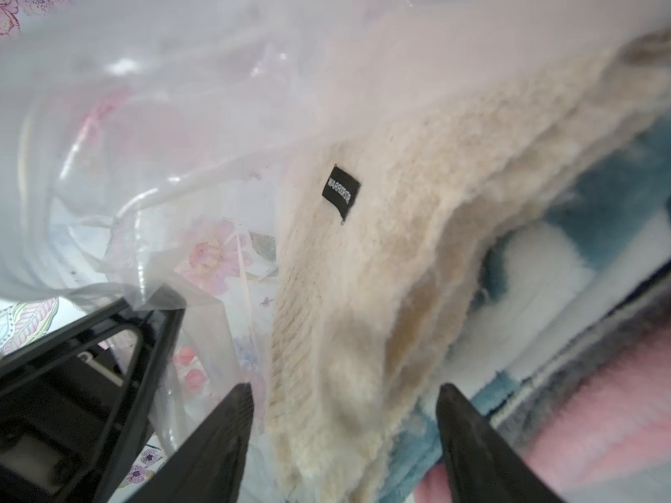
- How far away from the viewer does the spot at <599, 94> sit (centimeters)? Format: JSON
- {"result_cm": 7}
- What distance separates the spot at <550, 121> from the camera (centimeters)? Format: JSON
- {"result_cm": 7}
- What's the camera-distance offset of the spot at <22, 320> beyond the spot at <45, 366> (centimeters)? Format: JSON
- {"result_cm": 39}
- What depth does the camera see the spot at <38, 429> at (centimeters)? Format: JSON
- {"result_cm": 11}
